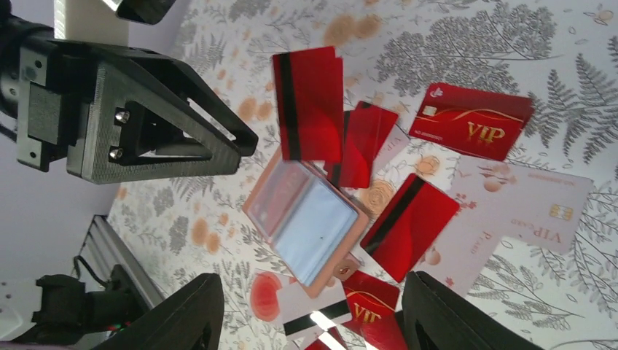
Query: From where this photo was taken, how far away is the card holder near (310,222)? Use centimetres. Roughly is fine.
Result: Approx. 33 cm.
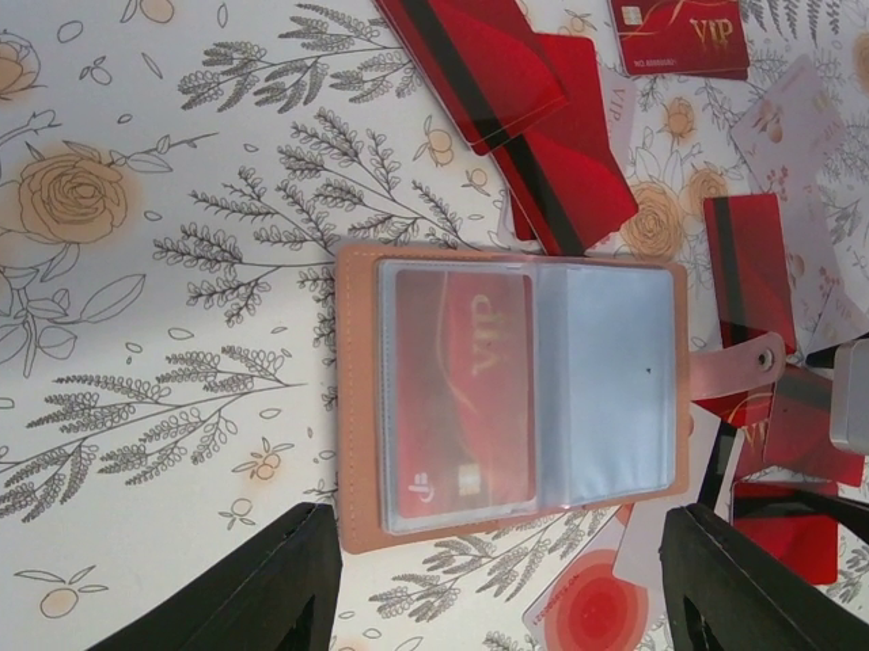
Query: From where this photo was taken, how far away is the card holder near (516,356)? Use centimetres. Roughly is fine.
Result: Approx. 22 cm.
